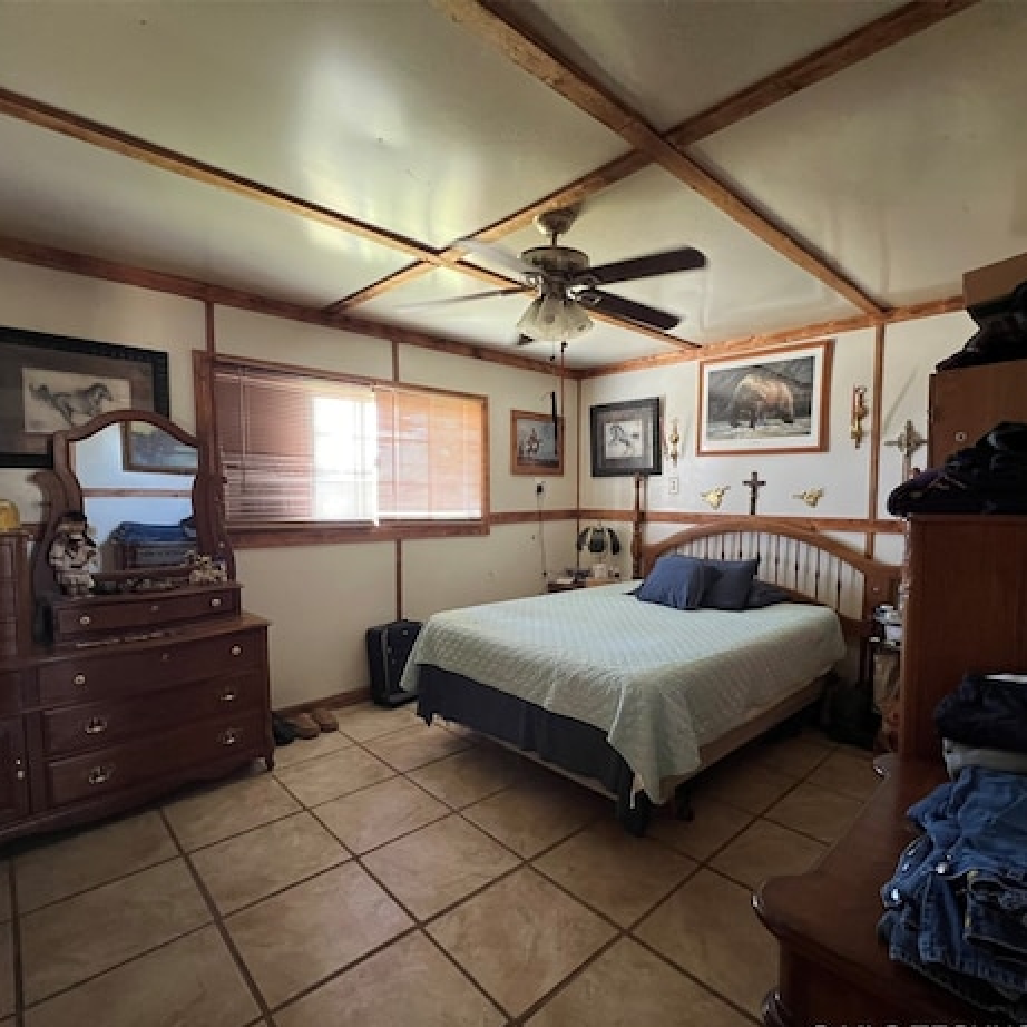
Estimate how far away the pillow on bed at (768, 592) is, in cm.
370.3
